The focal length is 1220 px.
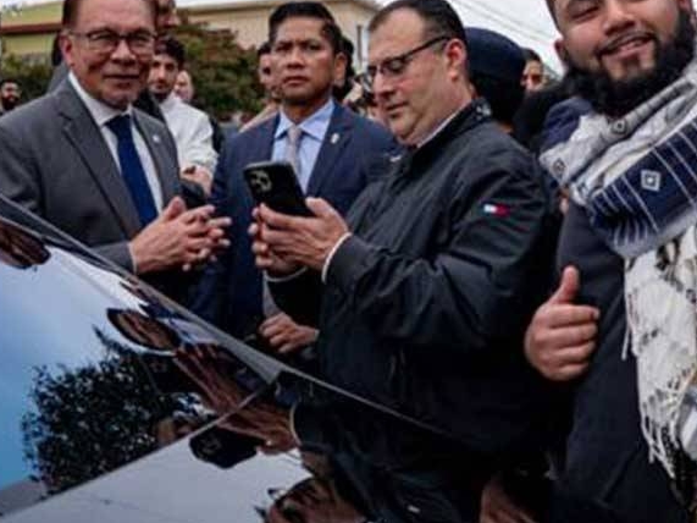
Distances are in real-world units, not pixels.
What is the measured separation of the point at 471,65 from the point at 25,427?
2467 millimetres

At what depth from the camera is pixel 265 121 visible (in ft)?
13.9

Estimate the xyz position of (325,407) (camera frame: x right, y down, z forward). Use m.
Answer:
(-0.04, 0.25, 2.12)

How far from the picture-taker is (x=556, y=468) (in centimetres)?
251

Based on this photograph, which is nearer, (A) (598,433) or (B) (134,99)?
(A) (598,433)

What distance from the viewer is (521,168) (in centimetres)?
259

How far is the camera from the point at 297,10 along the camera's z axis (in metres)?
4.16

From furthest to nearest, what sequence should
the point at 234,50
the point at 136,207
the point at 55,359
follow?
the point at 234,50
the point at 136,207
the point at 55,359

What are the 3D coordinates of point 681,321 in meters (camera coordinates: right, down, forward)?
(0.49, 0.09, 1.77)

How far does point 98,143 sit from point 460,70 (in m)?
1.00

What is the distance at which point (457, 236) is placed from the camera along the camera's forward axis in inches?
101

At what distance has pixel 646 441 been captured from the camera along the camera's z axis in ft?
6.23

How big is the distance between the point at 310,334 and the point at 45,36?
5737 centimetres

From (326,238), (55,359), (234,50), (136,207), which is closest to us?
(55,359)

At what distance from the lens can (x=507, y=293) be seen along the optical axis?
2.45m

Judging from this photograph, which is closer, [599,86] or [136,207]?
[599,86]

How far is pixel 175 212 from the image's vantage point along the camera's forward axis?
305 cm

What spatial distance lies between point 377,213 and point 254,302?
1.07 m

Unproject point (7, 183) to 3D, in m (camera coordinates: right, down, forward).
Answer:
(-0.85, -0.19, 3.08)

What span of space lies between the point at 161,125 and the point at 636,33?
1961 mm

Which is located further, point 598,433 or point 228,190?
point 228,190

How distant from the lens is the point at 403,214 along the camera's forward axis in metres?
2.73

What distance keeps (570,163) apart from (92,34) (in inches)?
66.4
